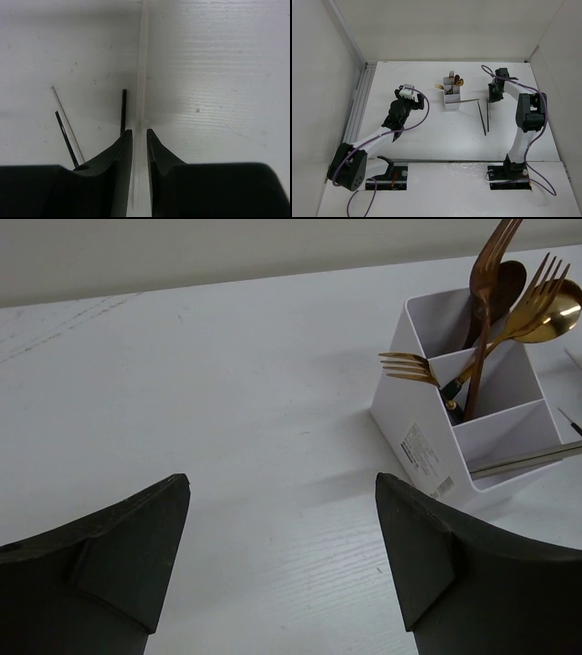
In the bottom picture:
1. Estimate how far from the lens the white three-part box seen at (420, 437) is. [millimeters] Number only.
302
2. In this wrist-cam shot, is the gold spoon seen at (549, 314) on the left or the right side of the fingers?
right
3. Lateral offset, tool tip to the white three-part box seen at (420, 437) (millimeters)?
right: 114
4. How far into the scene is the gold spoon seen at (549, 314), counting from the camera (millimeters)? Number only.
263
